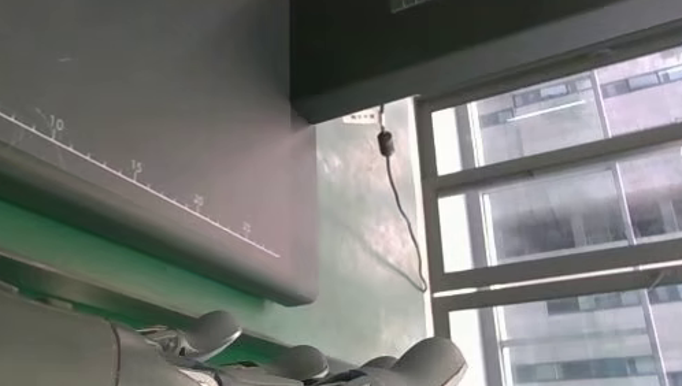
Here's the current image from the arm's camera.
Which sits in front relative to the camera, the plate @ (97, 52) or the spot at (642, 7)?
The plate @ (97, 52).
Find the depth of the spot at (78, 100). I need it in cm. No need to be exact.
About 26 cm.
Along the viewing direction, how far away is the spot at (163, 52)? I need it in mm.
About 325 mm.
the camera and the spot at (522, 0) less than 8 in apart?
No.
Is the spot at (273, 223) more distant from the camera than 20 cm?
Yes.
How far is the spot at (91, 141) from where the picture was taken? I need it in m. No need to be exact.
About 0.26 m.
